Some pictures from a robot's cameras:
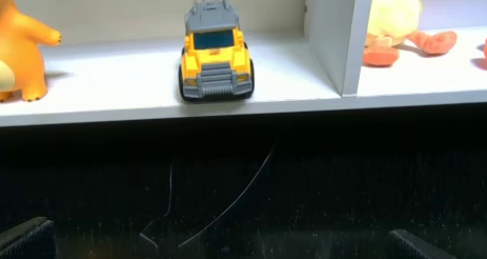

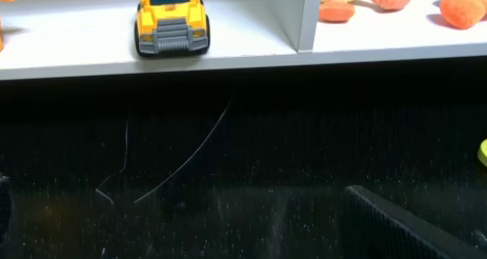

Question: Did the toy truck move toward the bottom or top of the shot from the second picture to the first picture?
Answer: bottom

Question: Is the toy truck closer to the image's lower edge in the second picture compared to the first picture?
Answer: no

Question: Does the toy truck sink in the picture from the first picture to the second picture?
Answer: no

